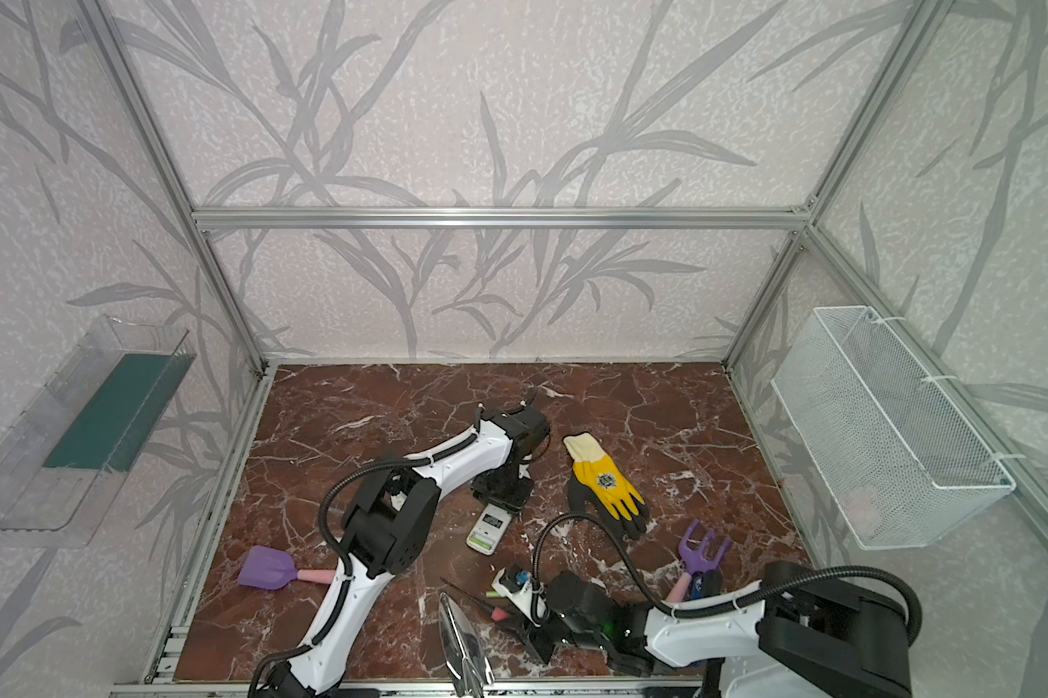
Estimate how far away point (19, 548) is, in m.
0.633
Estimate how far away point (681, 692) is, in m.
0.777
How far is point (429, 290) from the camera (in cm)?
113.3
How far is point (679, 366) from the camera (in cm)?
124.7
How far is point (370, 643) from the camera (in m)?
0.831
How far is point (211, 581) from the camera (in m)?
0.900
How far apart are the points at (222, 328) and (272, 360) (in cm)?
16.9
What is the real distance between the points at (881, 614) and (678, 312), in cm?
84.5
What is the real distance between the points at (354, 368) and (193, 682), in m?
0.720
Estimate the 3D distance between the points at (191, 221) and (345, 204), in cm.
29.5
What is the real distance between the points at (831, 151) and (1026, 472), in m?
0.613
